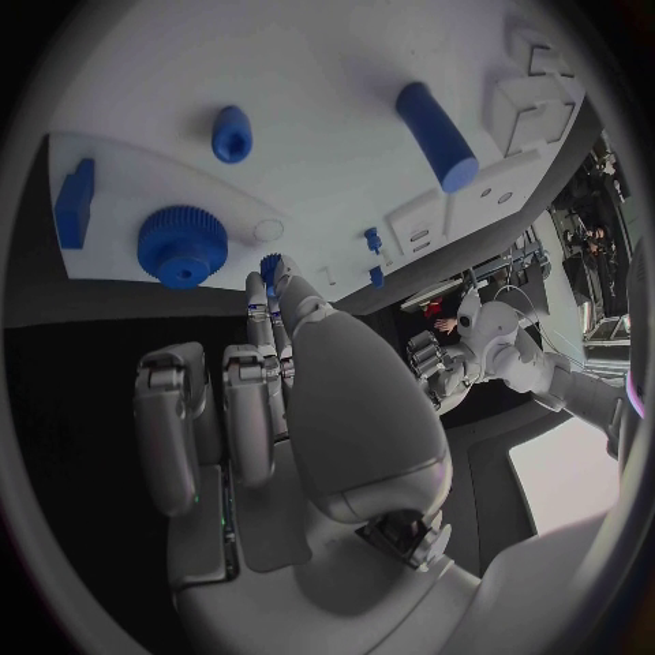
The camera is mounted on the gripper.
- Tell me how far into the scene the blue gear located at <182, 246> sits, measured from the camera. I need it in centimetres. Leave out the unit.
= 8.3
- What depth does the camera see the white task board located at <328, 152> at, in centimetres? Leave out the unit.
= 6.9
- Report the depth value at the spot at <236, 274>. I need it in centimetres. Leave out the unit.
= 16.4
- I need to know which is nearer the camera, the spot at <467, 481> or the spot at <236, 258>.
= spot at <236, 258>
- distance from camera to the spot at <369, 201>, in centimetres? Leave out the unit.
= 12.5
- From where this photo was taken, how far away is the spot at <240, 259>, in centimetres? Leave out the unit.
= 14.5
